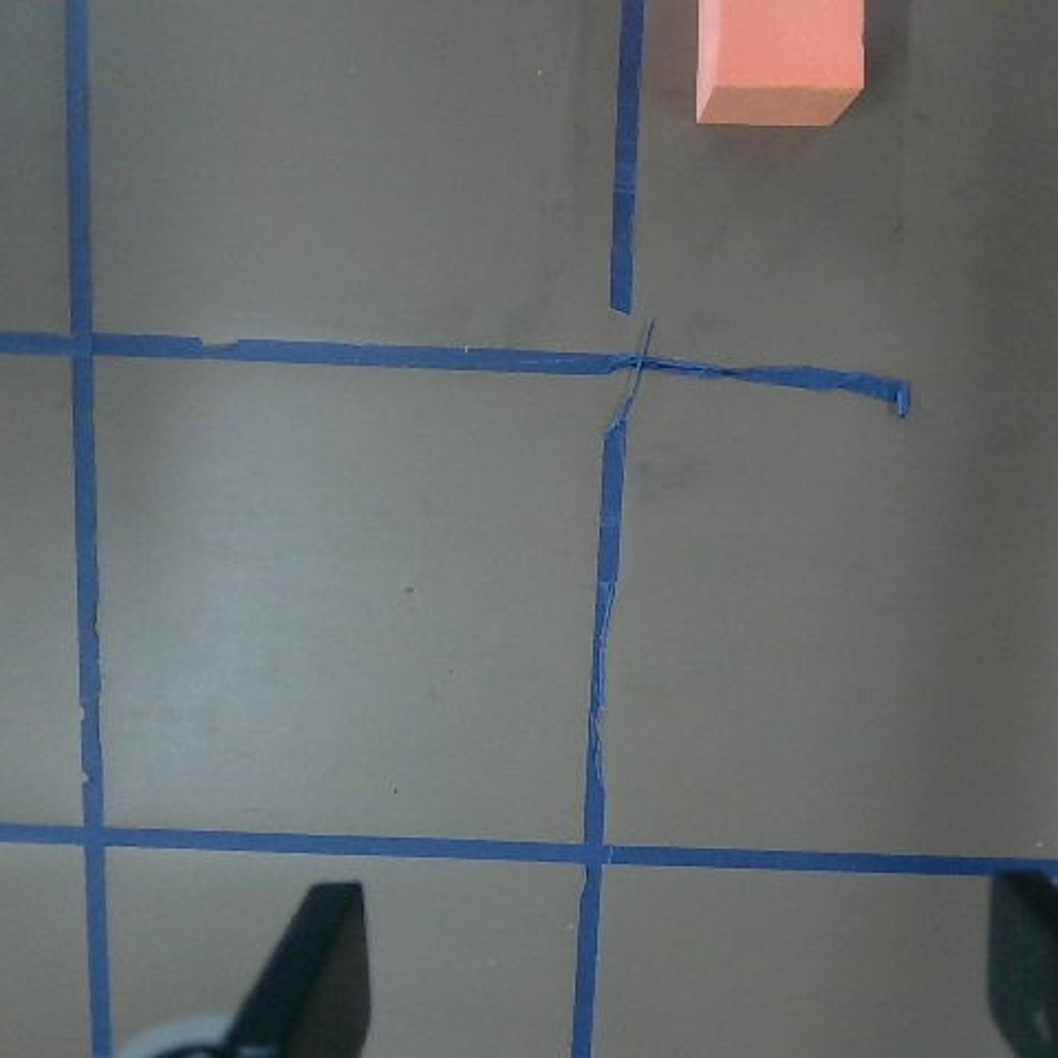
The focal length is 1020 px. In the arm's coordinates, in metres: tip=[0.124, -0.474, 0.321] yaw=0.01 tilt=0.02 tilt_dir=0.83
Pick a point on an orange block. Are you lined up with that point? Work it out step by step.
Orange block: pixel (779, 60)
Going straight down, the gripper lands at: (615, 595)
Gap right in the image ~ 0.066 m
Gap up in the image ~ 0.217 m
Image right, in the arm's axes = (cos(yaw), sin(yaw)) = (cos(0.01), sin(0.01)) = (1.000, 0.010)
Image up, in the arm's axes = (-sin(yaw), cos(yaw)) = (-0.010, 1.000)
Move = gap right * image right + gap up * image up = 0.066 * (1.000, 0.010) + 0.217 * (-0.010, 1.000) = (0.064, 0.218) m
New position = tip + move = (0.124, -0.474) + (0.064, 0.218) = (0.188, -0.256) m
Length of the move = sqrt(0.064**2 + 0.218**2) = 0.227 m
Lined up (within 0.02 m)? 0.227 >= 0.02, so no
